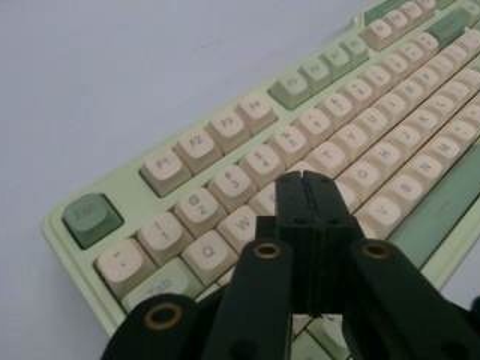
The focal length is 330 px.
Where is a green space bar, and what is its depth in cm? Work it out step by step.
Pixel: (426, 225)
Edge pixels: (435, 185), (463, 211)
Size in pixels = √((463 − 435)² + (211 − 185)²) = 38 px
True size ≈ 1.8 cm
Distance = focal length × true size / size in pixels = 330 × 1.8 / 38 = 15.6 cm
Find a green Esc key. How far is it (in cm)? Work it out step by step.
Pixel: (90, 218)
Edge pixels: (78, 198), (103, 235)
Size in pixels = √((103 − 78)² + (235 − 198)²) = 45 px
True size ≈ 1.9 cm
Distance = focal length × true size / size in pixels = 330 × 1.9 / 45 = 13.9 cm
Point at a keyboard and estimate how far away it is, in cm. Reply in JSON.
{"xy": [417, 111], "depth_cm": 18.8}
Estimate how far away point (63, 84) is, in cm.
23.3
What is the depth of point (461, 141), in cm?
17.7
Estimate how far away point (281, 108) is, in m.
0.186
